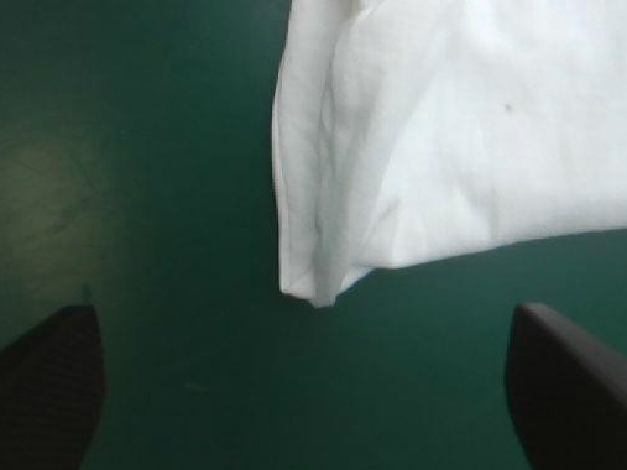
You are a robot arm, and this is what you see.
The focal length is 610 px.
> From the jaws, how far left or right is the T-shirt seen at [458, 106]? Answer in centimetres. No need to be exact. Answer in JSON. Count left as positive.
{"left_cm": -5}
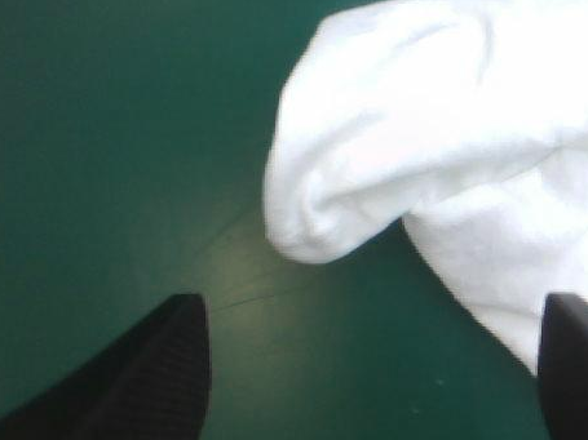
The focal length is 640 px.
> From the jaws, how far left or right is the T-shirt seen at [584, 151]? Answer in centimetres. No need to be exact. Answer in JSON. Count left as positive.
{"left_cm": -6}
